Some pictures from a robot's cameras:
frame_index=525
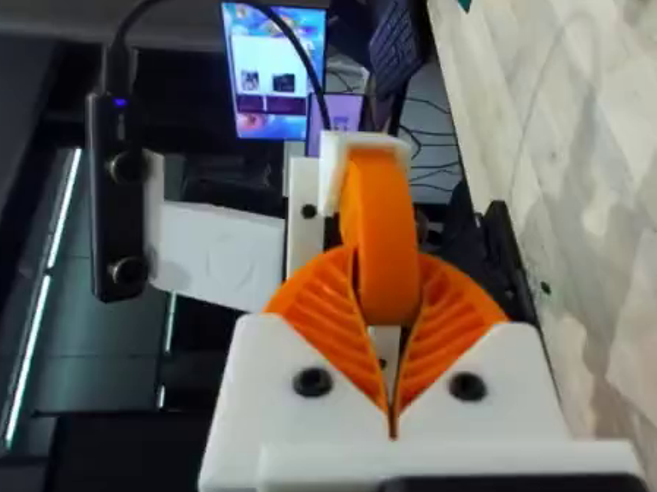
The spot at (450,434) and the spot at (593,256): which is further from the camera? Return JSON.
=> {"estimate": "spot at (593,256)"}
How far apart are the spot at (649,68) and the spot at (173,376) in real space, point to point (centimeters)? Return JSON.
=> {"estimate_cm": 288.5}
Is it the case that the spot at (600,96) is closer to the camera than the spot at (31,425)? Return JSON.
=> {"estimate": true}
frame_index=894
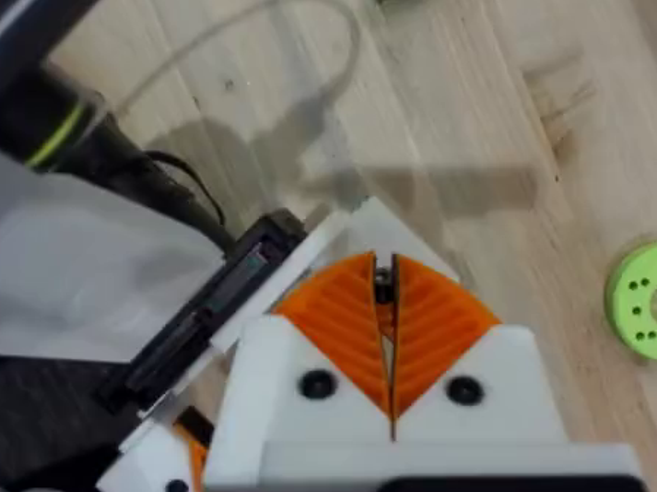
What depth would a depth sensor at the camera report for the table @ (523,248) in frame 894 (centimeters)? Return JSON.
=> {"estimate_cm": 38.9}
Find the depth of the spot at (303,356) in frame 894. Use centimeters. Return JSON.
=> {"estimate_cm": 14.5}
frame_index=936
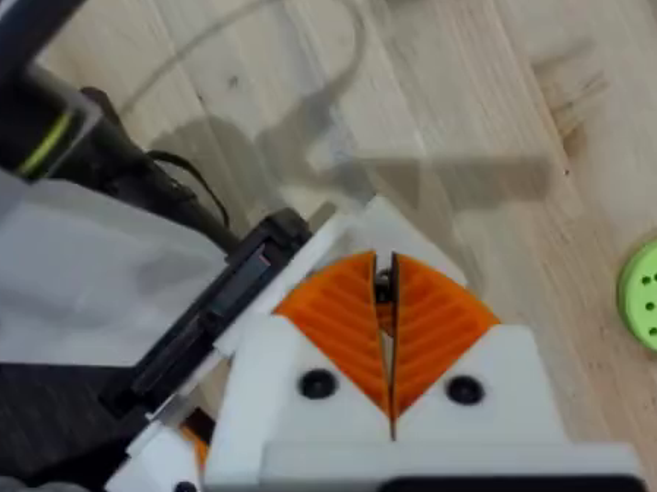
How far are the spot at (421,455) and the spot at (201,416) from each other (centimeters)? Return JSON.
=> {"estimate_cm": 17.6}
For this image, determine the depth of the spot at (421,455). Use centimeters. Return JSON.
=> {"estimate_cm": 10.2}
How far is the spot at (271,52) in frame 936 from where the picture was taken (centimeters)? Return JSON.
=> {"estimate_cm": 38.5}
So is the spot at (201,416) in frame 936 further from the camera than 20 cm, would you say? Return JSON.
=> {"estimate": true}
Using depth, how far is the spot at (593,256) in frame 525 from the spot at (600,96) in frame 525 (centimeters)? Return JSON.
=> {"estimate_cm": 10.2}
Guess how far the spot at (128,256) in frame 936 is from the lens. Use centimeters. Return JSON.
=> {"estimate_cm": 17.5}
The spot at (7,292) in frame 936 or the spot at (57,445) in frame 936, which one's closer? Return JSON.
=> {"estimate": "spot at (7,292) in frame 936"}
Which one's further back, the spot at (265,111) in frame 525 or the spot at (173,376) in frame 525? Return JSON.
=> {"estimate": "spot at (173,376) in frame 525"}
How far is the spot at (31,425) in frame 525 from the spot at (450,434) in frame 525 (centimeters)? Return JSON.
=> {"estimate_cm": 295.2}
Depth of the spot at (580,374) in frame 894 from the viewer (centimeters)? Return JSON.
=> {"estimate_cm": 39.5}
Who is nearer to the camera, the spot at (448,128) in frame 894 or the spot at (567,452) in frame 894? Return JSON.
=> {"estimate": "spot at (567,452) in frame 894"}
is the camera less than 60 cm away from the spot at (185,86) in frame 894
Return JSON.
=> {"estimate": true}
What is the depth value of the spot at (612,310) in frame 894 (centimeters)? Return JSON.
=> {"estimate_cm": 37.5}
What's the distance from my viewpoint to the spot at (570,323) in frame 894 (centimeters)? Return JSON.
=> {"estimate_cm": 39.2}
